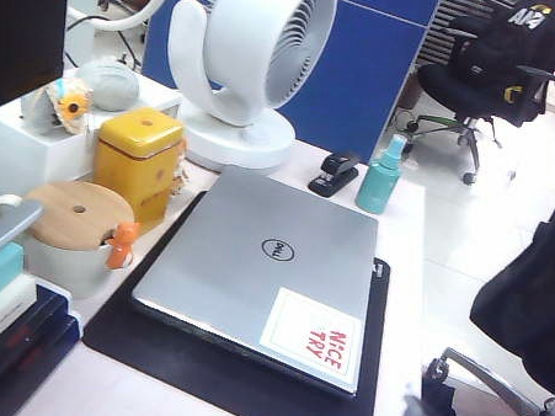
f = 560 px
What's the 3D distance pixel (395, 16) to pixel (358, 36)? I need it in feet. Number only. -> 0.6
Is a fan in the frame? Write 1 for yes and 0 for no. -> 1
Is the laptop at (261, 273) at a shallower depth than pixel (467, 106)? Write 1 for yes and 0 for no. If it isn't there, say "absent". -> 1
